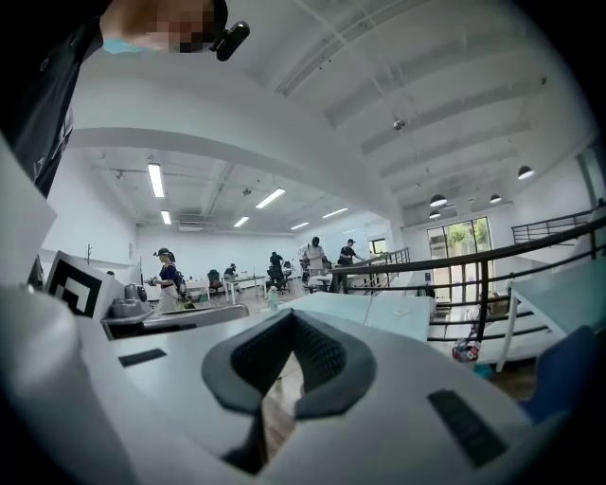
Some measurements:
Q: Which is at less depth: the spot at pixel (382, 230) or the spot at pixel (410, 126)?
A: the spot at pixel (410, 126)
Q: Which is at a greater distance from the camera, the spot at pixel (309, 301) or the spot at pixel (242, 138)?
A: the spot at pixel (309, 301)
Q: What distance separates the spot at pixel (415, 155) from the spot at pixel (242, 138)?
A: approximately 4.83 m
